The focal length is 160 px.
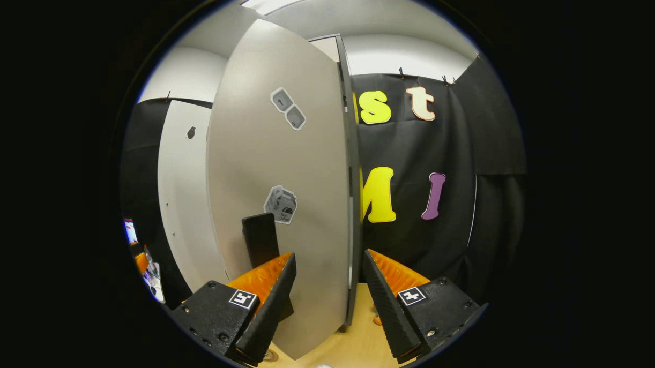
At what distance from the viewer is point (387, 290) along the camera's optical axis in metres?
0.075

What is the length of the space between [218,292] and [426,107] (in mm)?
1028

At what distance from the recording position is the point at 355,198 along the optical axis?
0.998 ft

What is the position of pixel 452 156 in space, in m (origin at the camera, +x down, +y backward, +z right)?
(-0.188, -0.635, 0.656)

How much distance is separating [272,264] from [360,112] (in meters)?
0.859

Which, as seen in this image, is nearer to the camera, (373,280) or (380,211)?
(373,280)

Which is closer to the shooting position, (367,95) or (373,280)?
(373,280)

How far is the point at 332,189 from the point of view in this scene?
10.20 inches

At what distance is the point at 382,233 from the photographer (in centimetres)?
76.8

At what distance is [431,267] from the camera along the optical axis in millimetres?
672

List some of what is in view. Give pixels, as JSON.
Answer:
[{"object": "dark handle", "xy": [261, 244]}]

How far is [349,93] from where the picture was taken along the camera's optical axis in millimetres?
288

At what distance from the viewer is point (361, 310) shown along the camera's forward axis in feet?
1.382

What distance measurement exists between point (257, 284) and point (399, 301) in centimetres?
9.2

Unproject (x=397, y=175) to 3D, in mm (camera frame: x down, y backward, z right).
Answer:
(-53, -738, 340)

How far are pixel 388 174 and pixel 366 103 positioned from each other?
45.1 centimetres

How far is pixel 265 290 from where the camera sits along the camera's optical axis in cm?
7.6

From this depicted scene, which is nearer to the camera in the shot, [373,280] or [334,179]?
[373,280]
